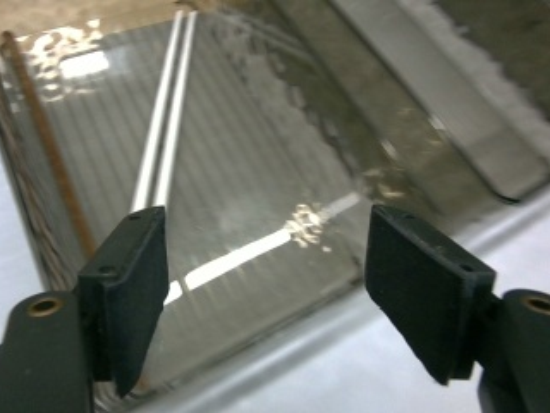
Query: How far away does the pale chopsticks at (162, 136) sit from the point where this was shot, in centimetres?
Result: 23.5 centimetres.
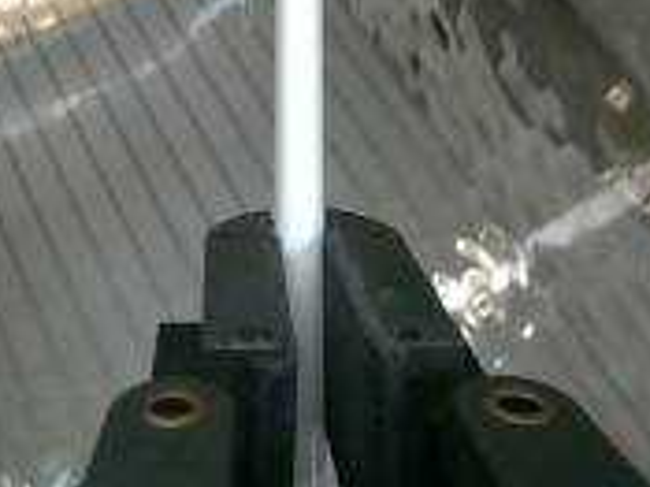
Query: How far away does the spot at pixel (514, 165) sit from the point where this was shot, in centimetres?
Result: 20.7 centimetres.
